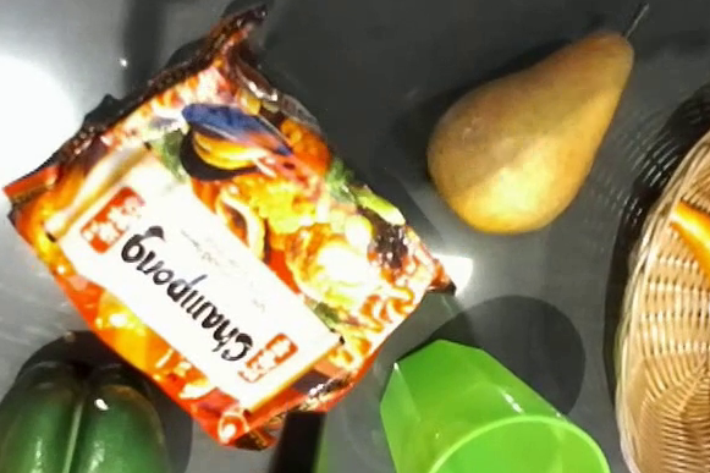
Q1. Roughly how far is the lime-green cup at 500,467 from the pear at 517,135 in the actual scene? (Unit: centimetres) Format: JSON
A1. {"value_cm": 15.6}

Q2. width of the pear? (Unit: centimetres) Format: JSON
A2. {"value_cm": 5.8}

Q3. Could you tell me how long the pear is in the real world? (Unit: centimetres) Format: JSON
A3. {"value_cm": 8.5}

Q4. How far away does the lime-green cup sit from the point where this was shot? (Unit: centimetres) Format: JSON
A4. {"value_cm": 42.5}

